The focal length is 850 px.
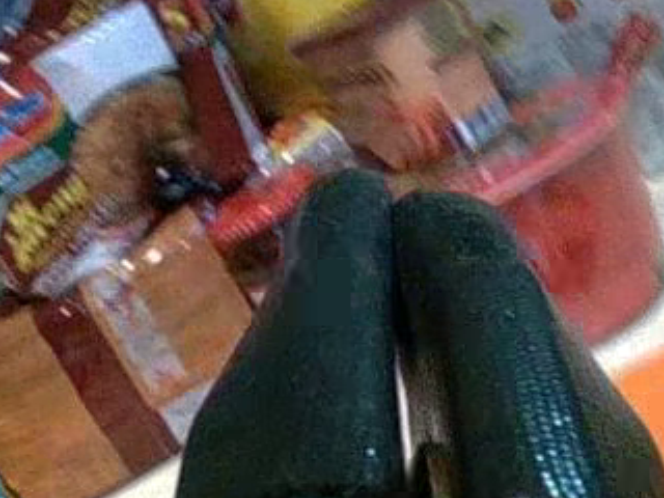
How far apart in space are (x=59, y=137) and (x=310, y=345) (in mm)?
391

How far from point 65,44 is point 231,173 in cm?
10.7

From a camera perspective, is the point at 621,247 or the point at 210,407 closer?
the point at 210,407

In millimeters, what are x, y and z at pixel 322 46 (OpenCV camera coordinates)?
(-5, -97, 396)

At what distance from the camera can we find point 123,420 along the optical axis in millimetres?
459

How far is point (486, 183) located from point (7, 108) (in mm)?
245

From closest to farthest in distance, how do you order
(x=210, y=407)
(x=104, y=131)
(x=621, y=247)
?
(x=210, y=407) < (x=621, y=247) < (x=104, y=131)

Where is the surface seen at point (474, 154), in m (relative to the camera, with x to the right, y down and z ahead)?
(0.062, -0.042, 0.370)

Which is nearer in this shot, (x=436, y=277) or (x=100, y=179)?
(x=436, y=277)

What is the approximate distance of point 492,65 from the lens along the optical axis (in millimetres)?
464

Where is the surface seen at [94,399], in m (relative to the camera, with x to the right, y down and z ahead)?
(-0.125, 0.078, 0.452)

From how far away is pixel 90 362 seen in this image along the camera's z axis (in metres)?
0.45

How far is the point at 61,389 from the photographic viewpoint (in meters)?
0.45

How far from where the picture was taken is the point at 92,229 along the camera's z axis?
440mm

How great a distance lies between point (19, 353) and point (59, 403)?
0.111ft

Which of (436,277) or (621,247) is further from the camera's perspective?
(621,247)

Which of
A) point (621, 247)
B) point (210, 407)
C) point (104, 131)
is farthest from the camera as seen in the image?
point (104, 131)

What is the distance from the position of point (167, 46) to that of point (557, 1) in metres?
0.20

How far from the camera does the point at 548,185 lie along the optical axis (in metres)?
0.33

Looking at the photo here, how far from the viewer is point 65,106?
41.9 centimetres

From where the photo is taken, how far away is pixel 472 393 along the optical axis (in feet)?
0.21

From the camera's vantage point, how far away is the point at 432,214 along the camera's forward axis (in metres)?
0.08
